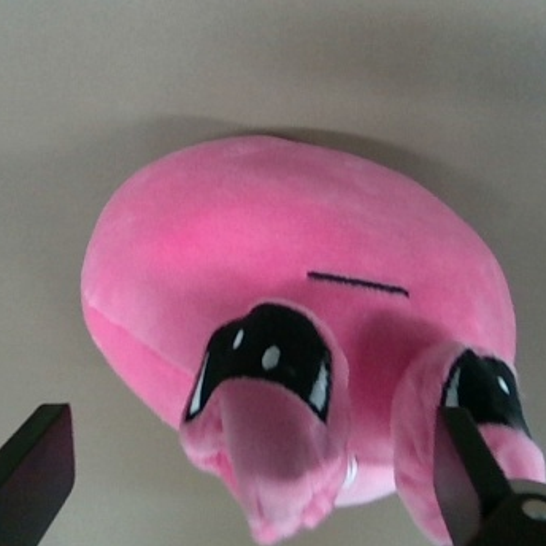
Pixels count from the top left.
Compute the lateral displacement of the toy at (281, 353) from the center of the fingertips. Answer in centimeters. Leave out the unit. Use signs: + is left.
=> -0.8
Teleop question: on the wrist feed, do I drive up or down to aim at the toy at (281, 353)?
=> up
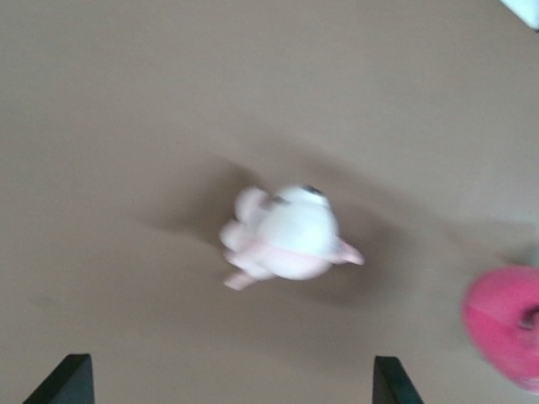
Compute the lateral displacement of the toy at (281, 235) from the center of the fingertips. Answer in centimeters. Leave out the unit. Positive means left.
=> -3.1
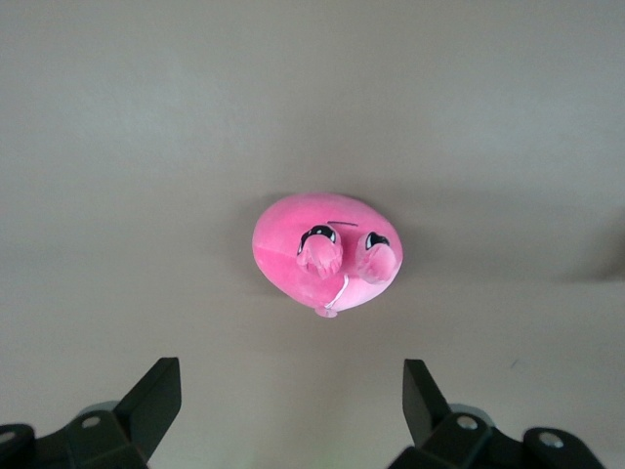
Compute the lateral displacement of the toy at (322, 244) from the center of the fingertips. Answer in centimeters. Leave out the unit. Count left as positive.
=> -1.7
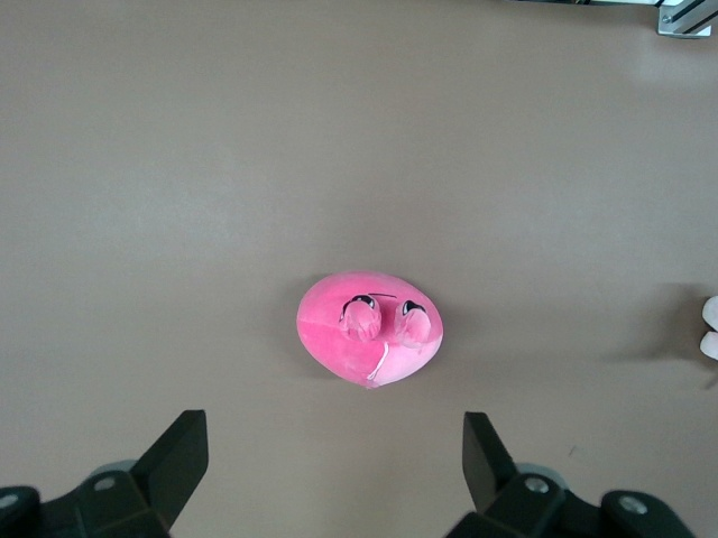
Compute the lateral displacement of the toy at (367, 324) from the center of the fingertips. Answer in centimeters. Leave out the unit. Count left as positive.
=> -1.5
